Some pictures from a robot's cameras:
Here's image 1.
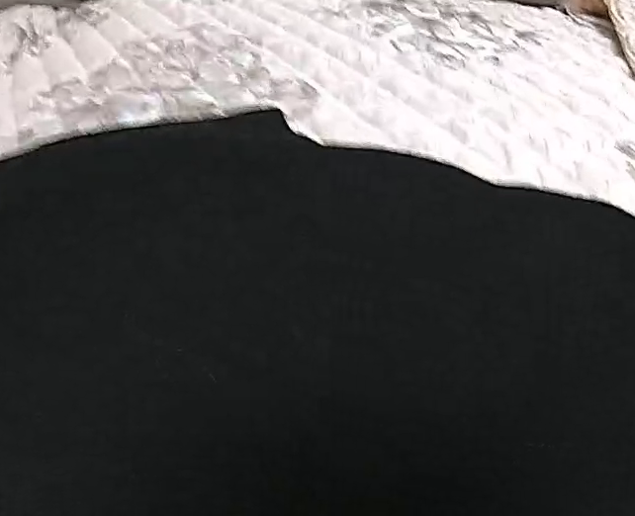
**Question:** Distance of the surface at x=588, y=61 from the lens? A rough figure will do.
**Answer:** It's roughly 384 mm from the lens.

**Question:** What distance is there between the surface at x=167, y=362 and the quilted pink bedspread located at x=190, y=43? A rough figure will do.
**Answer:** 316 mm or so.

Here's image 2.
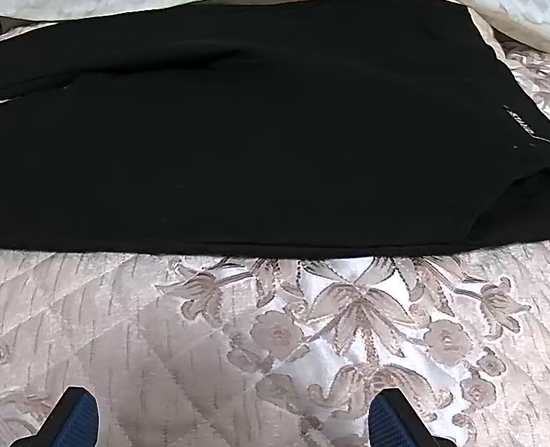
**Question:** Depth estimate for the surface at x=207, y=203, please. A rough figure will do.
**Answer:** 230 mm or so.

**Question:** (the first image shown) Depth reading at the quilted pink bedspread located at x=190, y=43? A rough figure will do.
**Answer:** Estimated at 430 mm.

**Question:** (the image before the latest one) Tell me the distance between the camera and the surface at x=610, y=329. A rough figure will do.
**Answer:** 181 mm.

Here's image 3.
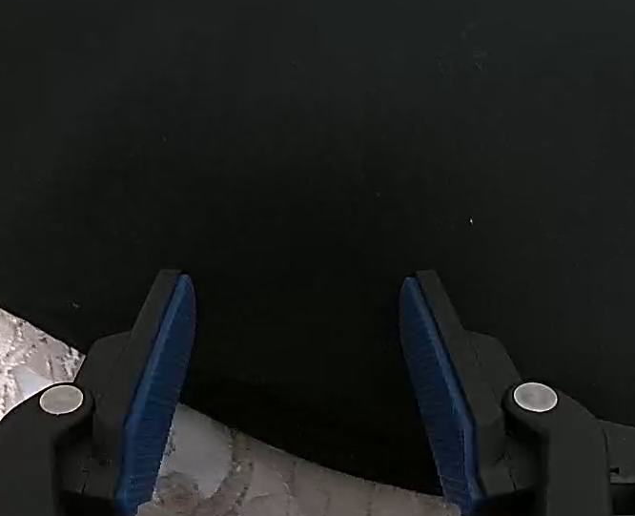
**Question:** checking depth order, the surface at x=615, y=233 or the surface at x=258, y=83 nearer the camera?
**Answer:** The surface at x=615, y=233 is closer.

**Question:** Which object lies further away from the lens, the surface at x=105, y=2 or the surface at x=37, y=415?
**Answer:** The more distant is the surface at x=105, y=2.

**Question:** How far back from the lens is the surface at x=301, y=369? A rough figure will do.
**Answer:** Depth: 136 mm.

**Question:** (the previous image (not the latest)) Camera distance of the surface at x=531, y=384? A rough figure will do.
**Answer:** 168 mm from the camera.

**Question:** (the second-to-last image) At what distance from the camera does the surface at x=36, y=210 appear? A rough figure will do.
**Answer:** I'd estimate 228 mm.

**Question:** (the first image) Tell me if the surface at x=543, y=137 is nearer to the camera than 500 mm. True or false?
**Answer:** true

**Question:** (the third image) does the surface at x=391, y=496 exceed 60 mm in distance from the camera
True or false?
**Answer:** true

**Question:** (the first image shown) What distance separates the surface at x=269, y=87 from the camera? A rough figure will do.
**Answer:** Close to 352 mm.

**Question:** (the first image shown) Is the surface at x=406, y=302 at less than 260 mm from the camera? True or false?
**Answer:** true

